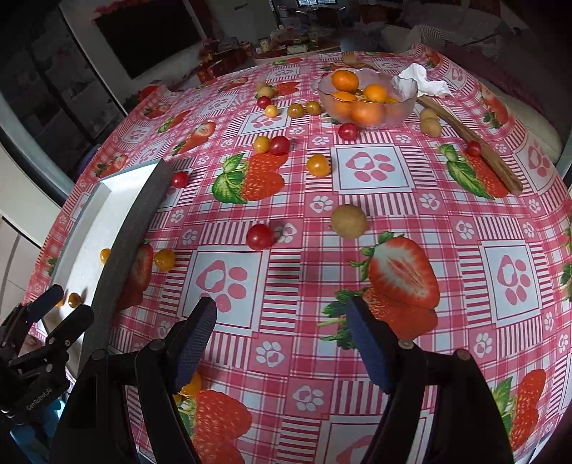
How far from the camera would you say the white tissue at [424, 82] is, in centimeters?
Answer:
It's 20.6 centimeters away.
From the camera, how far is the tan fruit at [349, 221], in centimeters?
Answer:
Estimated at 14.4 centimeters.
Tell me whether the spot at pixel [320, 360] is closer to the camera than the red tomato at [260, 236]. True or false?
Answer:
true
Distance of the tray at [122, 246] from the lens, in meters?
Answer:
Depth: 0.192 meters.
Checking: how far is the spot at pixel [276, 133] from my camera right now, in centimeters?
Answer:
The camera is 25.4 centimeters from the spot at pixel [276, 133].
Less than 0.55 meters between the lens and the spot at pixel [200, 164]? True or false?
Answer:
true
